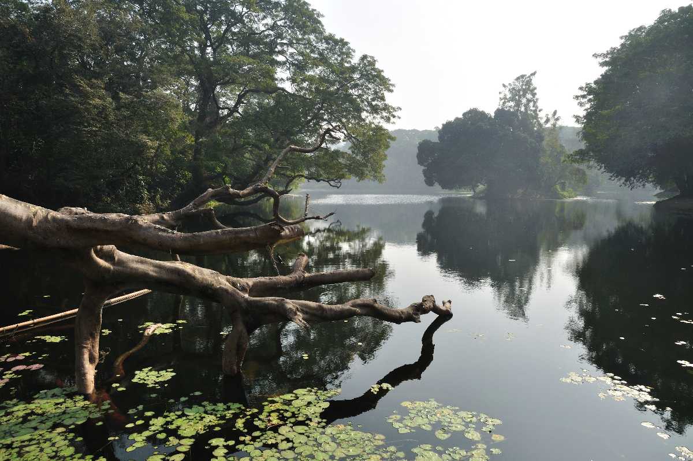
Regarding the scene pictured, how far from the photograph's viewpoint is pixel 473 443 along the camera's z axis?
5332 millimetres

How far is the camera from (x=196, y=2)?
107 feet

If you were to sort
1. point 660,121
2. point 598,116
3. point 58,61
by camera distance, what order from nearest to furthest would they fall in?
1. point 58,61
2. point 660,121
3. point 598,116

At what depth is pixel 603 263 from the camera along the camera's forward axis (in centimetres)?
1798

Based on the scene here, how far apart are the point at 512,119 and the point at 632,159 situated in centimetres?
3799

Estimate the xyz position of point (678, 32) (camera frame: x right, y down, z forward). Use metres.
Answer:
(31.55, -18.78, 39.16)

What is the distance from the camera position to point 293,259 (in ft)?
60.6

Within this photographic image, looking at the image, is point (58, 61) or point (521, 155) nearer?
point (58, 61)

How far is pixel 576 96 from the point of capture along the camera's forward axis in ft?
174

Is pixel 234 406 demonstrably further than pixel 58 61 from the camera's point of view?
No

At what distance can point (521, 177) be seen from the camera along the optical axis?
78250 mm

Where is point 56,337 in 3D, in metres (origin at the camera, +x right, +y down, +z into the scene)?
(-5.95, 2.19, 8.48)

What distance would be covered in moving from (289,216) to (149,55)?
56.9ft

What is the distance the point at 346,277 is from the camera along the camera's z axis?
356 inches

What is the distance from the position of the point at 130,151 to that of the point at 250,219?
12.8 meters

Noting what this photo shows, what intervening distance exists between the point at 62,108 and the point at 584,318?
25565mm

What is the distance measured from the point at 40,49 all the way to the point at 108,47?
4.59 meters

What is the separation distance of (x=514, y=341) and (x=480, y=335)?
74cm

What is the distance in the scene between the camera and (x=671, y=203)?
4712 centimetres

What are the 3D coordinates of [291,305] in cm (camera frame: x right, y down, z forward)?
(-90, 123, 673)

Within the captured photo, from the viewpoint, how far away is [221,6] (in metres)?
32.9

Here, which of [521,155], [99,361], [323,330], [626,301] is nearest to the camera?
[99,361]
